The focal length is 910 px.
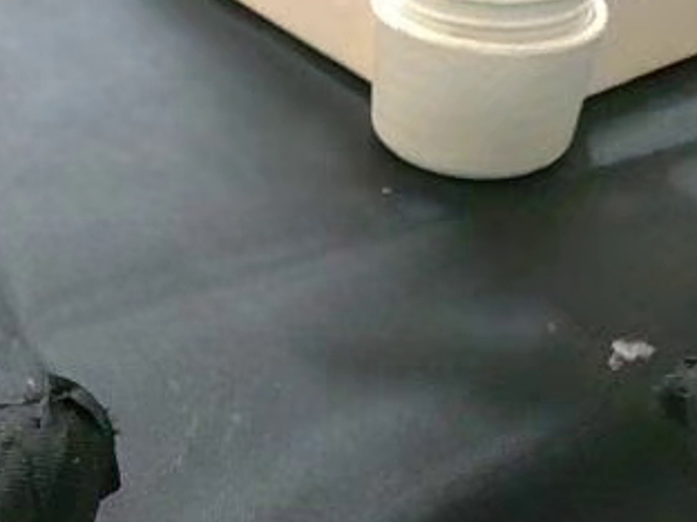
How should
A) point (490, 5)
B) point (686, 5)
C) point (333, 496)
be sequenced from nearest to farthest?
point (333, 496), point (490, 5), point (686, 5)

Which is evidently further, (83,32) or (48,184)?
(83,32)

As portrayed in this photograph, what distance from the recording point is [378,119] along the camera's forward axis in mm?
244

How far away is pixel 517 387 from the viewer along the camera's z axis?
0.181m

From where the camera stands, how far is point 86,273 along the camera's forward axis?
7.96 inches

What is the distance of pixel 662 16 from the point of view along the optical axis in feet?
0.881

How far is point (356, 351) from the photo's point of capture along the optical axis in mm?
186

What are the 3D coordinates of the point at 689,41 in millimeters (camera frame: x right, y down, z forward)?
(102, -66, 283)

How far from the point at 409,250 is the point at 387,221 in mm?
12

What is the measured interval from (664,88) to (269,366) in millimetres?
164

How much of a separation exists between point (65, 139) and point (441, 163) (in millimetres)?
100

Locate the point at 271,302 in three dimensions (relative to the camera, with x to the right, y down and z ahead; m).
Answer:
(-0.017, 0.009, 0.197)

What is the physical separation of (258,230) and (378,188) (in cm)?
3.4

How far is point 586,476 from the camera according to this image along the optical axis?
0.569 ft

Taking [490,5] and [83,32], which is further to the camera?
[83,32]

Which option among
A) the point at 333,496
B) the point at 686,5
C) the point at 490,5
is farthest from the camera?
the point at 686,5

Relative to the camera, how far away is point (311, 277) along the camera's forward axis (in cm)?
20.4

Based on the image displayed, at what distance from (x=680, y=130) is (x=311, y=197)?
0.355ft

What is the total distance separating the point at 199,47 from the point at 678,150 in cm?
14.6

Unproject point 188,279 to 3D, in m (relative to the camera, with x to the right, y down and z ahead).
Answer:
(-0.035, 0.004, 0.201)

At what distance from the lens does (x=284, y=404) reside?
0.174m

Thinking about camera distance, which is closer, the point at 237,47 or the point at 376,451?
the point at 376,451

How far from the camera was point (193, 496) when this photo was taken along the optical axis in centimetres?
15.7
